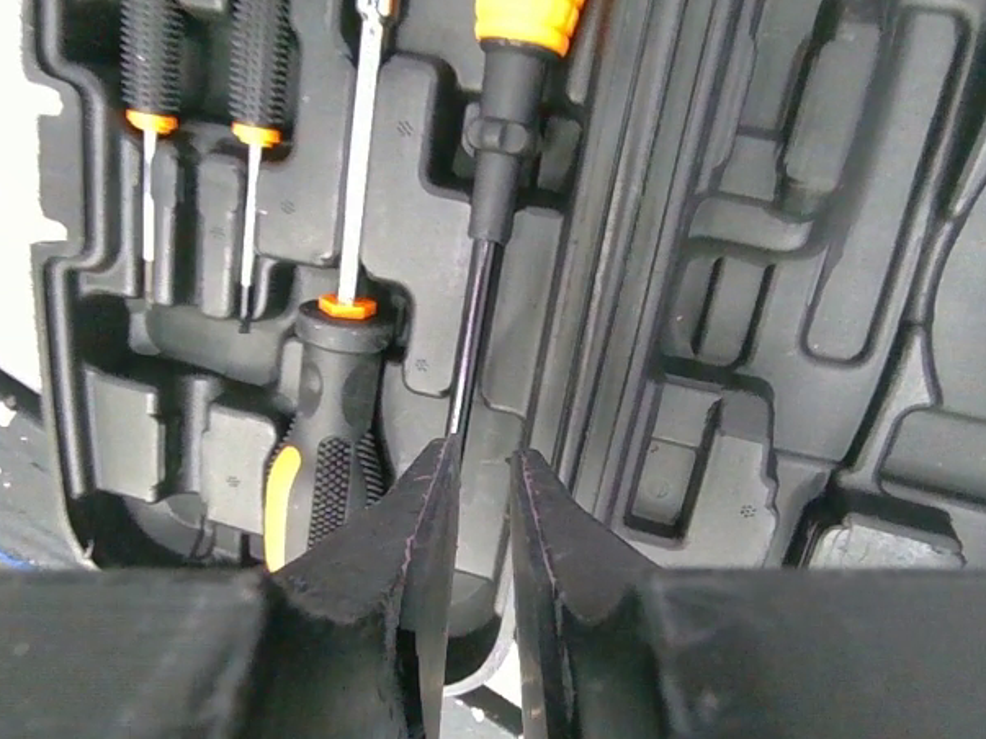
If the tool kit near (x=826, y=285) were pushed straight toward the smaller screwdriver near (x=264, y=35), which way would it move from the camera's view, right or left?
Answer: left
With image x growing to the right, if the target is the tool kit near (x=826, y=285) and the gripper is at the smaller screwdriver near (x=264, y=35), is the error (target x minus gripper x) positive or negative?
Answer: positive
